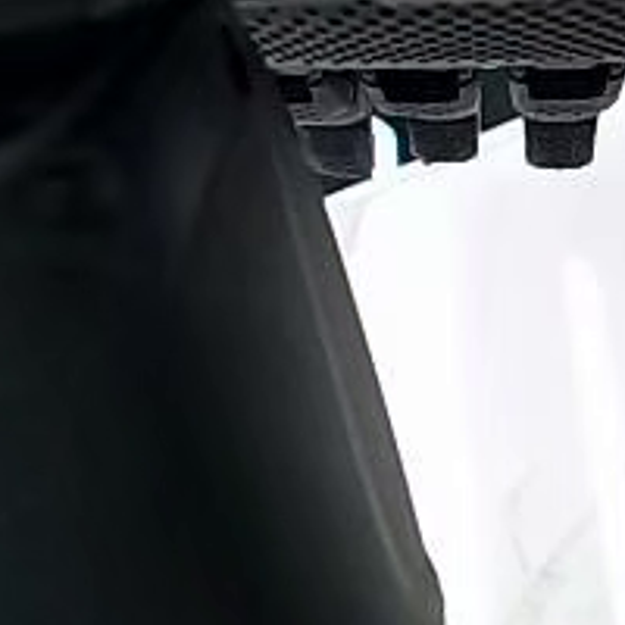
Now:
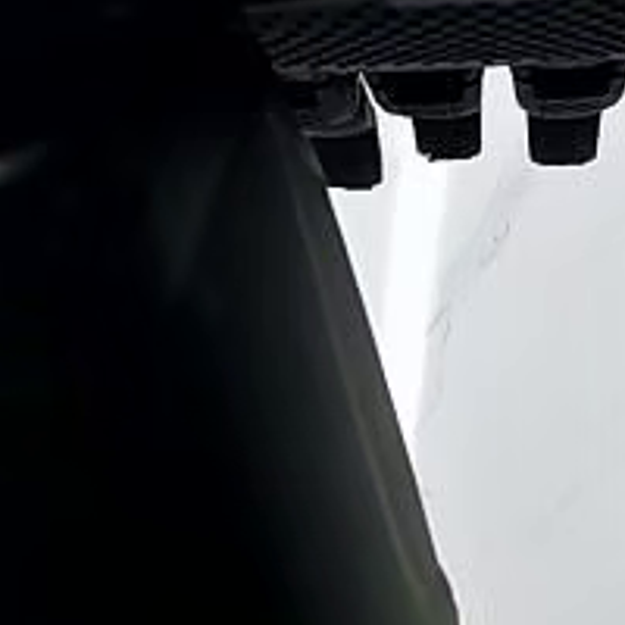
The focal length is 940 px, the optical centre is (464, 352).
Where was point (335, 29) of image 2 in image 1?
on the gripper
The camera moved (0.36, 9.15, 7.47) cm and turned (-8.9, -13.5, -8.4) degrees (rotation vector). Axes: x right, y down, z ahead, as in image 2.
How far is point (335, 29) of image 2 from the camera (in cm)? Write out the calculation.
In image 1: it moves with the camera, so can't triangulate
Estimated depth ~ 6.8 cm
